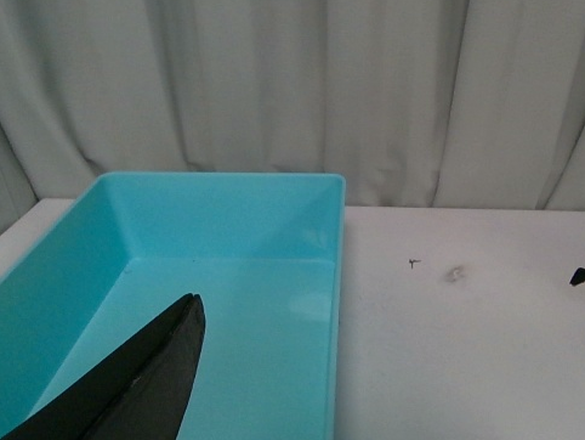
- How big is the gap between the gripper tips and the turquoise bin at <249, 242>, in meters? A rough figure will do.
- The gap is 0.42 meters.
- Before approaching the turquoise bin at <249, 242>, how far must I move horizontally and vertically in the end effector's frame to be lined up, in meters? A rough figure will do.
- The gripper should go 0.11 meters left and 0.23 meters down.
